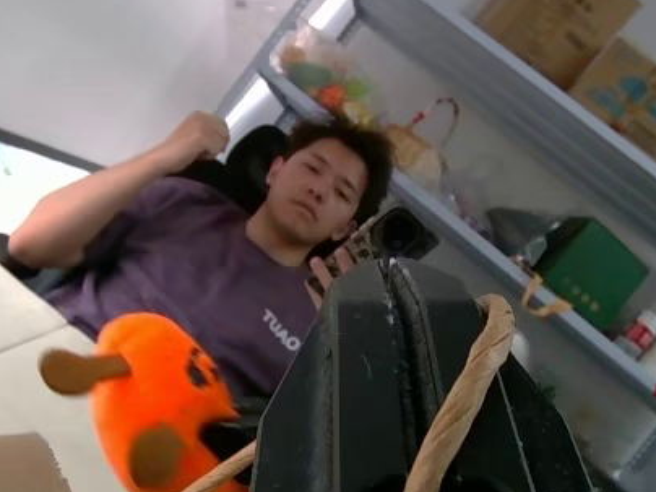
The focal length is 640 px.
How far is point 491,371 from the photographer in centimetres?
6.7

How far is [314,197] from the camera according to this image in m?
1.053

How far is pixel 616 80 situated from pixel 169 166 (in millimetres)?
1085

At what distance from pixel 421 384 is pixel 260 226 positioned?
1.031 meters

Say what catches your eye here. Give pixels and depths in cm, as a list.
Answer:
- person (228, 265): 102.2 cm

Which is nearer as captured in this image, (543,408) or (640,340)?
(543,408)

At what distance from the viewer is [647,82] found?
1471 millimetres

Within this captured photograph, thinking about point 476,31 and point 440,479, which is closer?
point 440,479

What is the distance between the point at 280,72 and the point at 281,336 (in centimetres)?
83.3

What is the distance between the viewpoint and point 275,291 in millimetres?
1039

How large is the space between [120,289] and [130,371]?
0.679 metres

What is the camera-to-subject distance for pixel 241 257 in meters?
1.046

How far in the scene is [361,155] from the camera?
111.4cm

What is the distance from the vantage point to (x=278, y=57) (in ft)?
5.260

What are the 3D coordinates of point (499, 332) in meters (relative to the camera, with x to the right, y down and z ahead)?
(0.019, 0.010, 0.073)

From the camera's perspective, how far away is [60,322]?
0.646 metres

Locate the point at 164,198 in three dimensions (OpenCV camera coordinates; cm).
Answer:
(-26.7, -7.8, 104.3)

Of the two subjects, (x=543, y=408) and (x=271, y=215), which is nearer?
(x=543, y=408)
